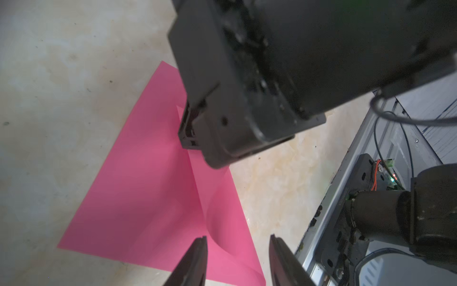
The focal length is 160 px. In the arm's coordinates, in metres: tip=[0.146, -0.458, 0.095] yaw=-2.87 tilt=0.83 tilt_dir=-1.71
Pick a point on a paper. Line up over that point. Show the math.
Paper: at (157, 201)
Spot straight below the gripper: (202, 222)
Gap right in the image ≈ -0.044 m
Gap up in the image ≈ 0.020 m
Image right, in the arm's axes = (cos(yaw), sin(yaw)) = (cos(-2.87), sin(-2.87)) = (-0.963, -0.268)
Image up, in the arm's axes = (-sin(yaw), cos(yaw)) = (0.268, -0.963)
Move = gap right × image right + gap up × image up = -0.044 × (-0.963, -0.268) + 0.020 × (0.268, -0.963) = (0.048, -0.007) m
Goal = tip + move = (0.146, -0.458) + (0.048, -0.007) = (0.194, -0.465) m
Length of the move = √(0.048² + (-0.007)²) = 0.049 m
Lined up already (within 0.02 m)? 0.049 ≥ 0.02, so no
